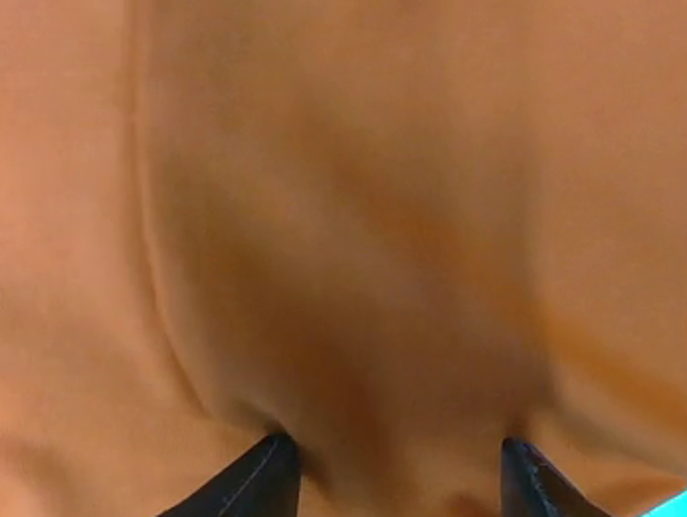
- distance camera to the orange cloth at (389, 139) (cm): 12.2
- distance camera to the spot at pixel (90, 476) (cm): 15.3
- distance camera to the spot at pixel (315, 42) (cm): 11.7
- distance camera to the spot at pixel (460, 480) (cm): 14.9
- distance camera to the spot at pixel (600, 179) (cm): 12.3
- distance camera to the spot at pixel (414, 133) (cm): 12.2
